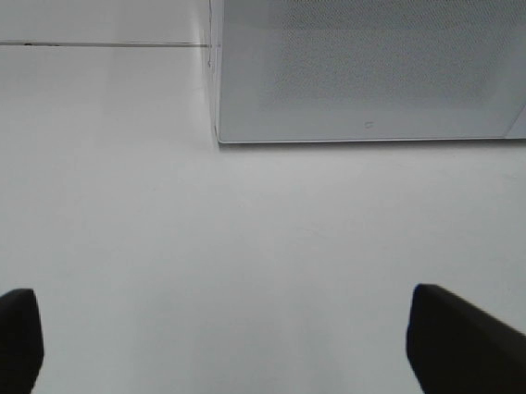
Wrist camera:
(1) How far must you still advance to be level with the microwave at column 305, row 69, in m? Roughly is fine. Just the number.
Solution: 0.35
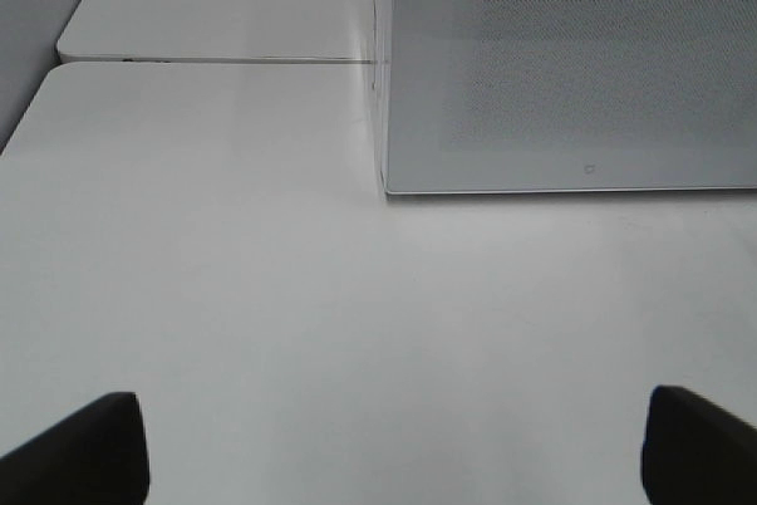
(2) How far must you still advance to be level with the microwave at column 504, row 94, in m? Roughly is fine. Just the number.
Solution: 0.38
